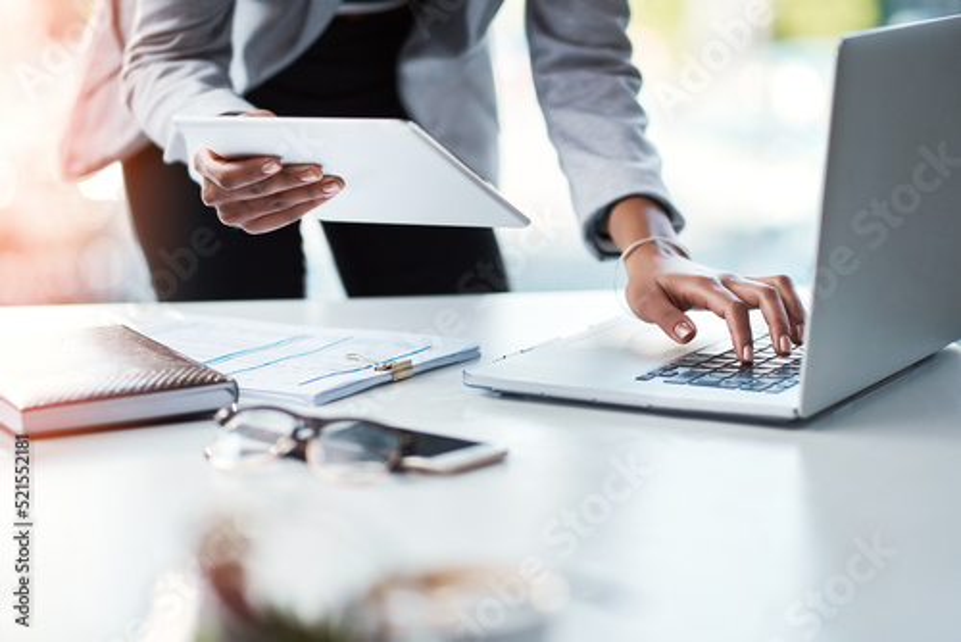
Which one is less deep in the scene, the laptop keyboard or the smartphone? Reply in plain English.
Checking the laptop keyboard against the smartphone, the one with less depth is the smartphone.

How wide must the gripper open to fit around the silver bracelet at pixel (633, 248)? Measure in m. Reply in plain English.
To grasp the silver bracelet at pixel (633, 248), the gripper must open about 0.06 metres.

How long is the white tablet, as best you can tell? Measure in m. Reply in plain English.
The longest side of the white tablet is approximately 0.27 metres.

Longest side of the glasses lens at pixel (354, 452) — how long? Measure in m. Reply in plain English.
At full length, the glasses lens at pixel (354, 452) measures close to 0.05 metres.

